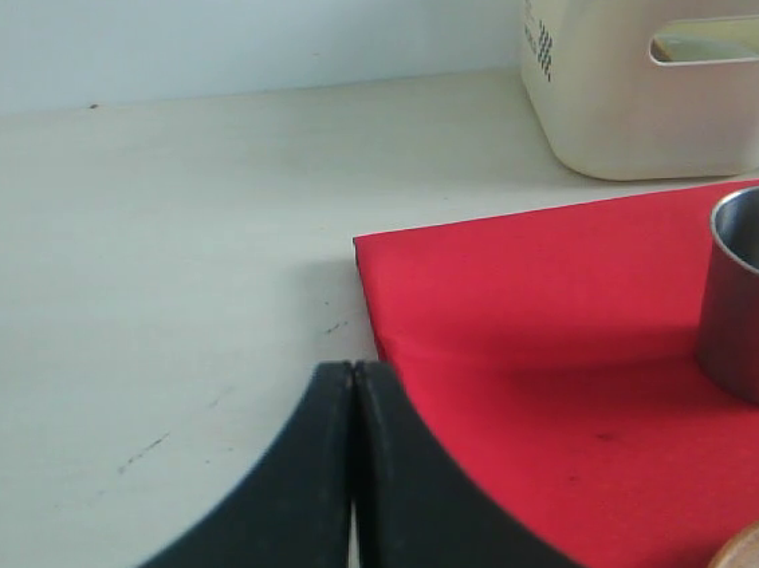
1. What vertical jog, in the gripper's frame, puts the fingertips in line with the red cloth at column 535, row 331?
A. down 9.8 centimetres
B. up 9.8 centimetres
A
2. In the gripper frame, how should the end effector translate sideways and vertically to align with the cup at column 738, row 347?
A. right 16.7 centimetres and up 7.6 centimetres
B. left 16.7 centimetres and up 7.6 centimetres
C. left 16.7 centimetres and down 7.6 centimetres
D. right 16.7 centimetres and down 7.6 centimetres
D
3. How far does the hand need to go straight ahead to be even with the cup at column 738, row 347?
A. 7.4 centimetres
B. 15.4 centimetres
B
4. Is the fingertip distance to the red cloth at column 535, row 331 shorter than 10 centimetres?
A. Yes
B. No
B
